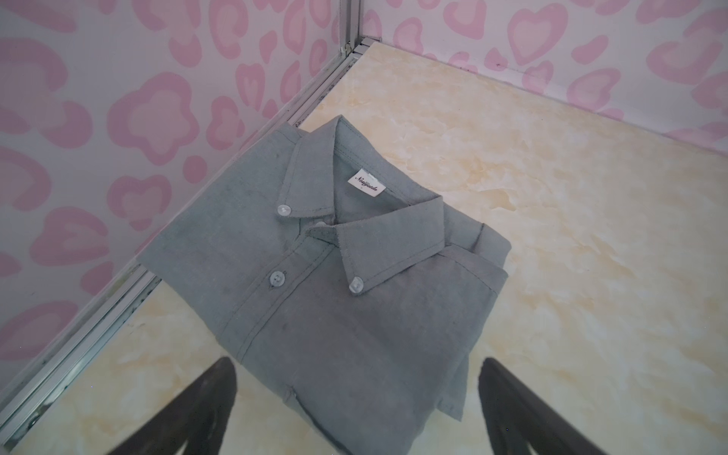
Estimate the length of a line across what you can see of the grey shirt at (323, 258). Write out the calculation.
Physical size ~ 27.4 cm
Endpoints: (223, 172), (466, 381)
Size in pixels = sqrt((466 - 223)**2 + (381 - 172)**2) = 321 px
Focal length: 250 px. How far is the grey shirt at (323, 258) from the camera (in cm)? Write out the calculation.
Depth = focal length * physical size / size in pixels = 250 * 27.4 / 321 = 21.3 cm
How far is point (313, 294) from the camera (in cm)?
21.4
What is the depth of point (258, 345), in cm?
19.0
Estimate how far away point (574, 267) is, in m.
0.259
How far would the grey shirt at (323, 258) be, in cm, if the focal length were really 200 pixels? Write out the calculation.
Depth = focal length * physical size / size in pixels = 200 * 27.4 / 321 = 17.1 cm
